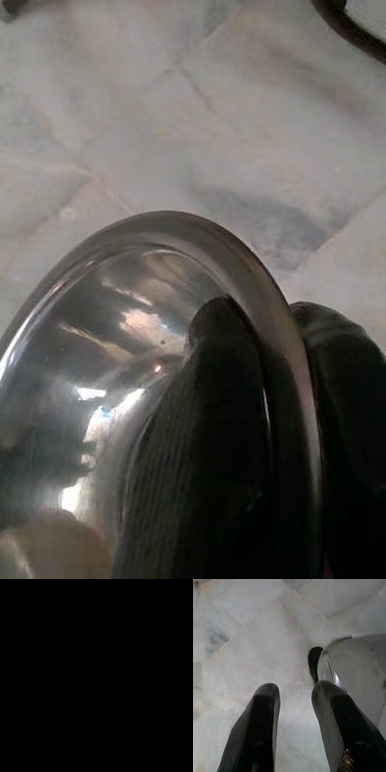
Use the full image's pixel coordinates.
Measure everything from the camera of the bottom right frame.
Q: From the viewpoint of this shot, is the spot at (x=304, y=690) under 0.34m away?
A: No
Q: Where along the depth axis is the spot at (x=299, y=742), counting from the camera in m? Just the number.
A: 0.681
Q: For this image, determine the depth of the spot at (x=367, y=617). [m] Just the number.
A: 0.630
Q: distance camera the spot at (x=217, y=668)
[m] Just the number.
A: 0.693
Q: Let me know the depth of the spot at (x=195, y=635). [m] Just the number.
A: 0.691
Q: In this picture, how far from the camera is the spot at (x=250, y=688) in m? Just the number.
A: 0.684
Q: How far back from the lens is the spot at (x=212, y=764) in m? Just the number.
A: 0.730
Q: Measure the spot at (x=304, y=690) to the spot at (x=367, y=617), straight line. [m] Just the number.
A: 0.348
